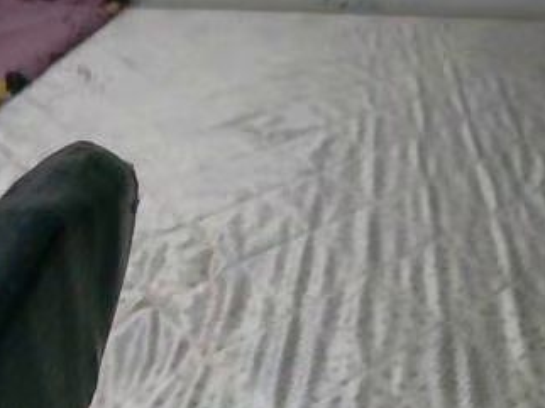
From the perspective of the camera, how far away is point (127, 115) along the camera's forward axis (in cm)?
102.3

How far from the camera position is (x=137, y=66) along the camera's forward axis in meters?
1.179

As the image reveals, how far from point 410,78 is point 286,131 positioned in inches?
10.66

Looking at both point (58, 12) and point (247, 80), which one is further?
point (58, 12)

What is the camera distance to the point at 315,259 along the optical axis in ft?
2.366

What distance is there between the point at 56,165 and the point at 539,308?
63.8 cm

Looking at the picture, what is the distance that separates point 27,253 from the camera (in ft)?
0.231

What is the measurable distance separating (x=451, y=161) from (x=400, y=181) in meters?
0.086

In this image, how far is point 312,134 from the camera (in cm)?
95.1

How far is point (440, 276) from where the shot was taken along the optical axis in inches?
27.25

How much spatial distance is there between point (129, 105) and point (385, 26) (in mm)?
552

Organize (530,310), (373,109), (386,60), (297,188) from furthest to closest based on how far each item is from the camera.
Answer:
(386,60), (373,109), (297,188), (530,310)

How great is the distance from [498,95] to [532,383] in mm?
579

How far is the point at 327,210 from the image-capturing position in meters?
0.795

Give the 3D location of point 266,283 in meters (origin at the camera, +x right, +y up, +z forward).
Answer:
(-0.006, -0.078, 0.693)

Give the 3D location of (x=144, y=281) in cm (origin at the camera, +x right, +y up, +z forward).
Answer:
(-12.7, -7.6, 70.5)

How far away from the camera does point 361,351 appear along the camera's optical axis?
612 millimetres

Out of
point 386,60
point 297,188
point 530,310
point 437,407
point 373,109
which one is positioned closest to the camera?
point 437,407

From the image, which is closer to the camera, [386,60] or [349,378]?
[349,378]

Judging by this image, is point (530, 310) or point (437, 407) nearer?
point (437, 407)

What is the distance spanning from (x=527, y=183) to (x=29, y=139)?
2.193ft

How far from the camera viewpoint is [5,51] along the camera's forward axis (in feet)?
3.874

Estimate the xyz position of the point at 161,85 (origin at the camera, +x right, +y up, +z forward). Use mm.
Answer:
(-177, 191, 1107)
